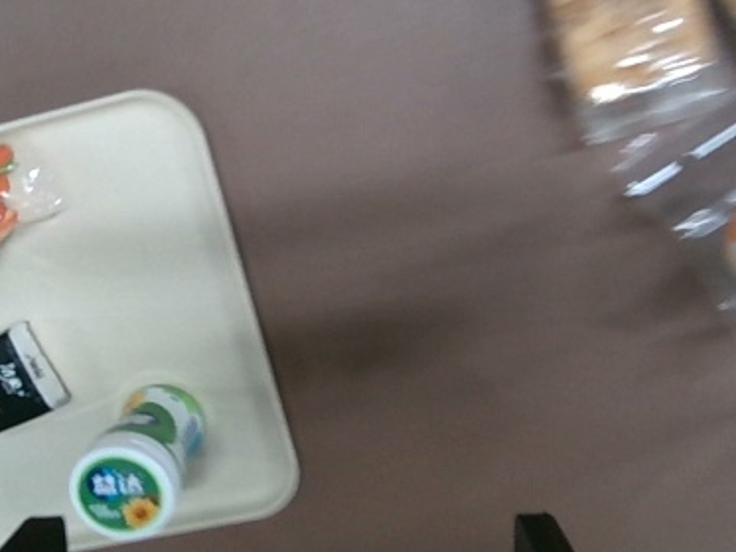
Q1. Quick one: the point at (208, 284) nearer the lens than the point at (152, 503)?
A1. no

Q2. In this picture, how far from the camera is the point at (381, 178)? No need to be exact. Say it as you would aloud.
A2. forty-three centimetres

Q3. What's the range from the camera to the point at (614, 144)? No need to be exact. Say it as you would aloud.
A3. forty-two centimetres

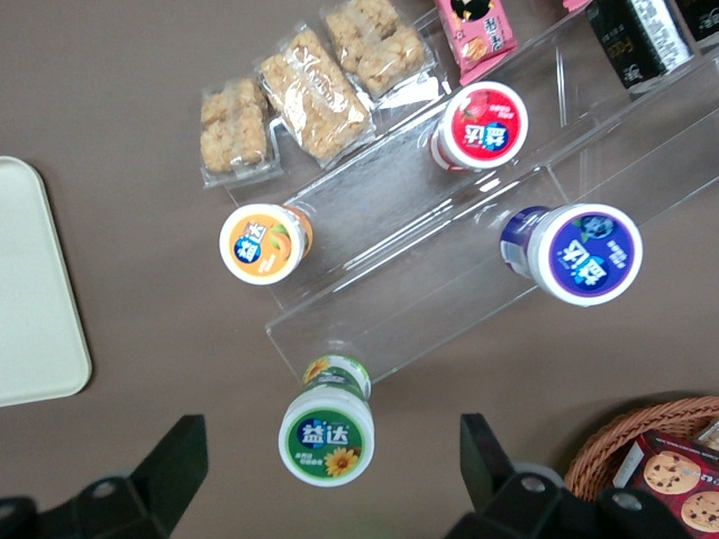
Q4. In this picture, how far from the camera is the point at (264, 124)? No need to be exact. Say it as you would aloud.
A4. forty-one centimetres

Q5. What's the range from the camera to the point at (125, 285)? No need to be exact. Say it as you would aloud.
A5. forty-eight centimetres

